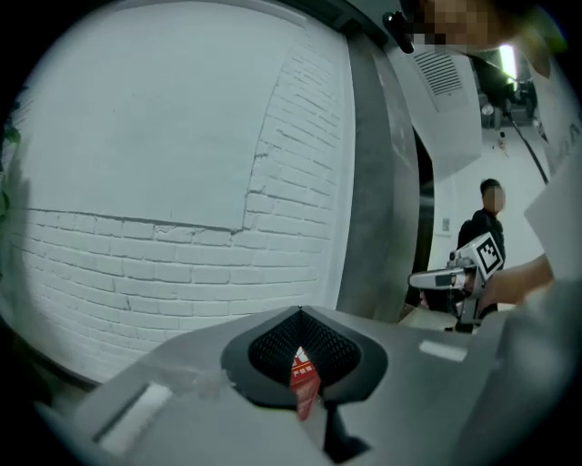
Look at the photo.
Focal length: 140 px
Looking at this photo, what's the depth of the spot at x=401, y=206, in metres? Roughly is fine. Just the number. 0.47
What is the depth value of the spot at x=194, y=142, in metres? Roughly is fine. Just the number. 0.33
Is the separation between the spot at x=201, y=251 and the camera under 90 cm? yes
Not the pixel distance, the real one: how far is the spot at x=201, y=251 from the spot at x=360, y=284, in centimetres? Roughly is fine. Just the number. 60
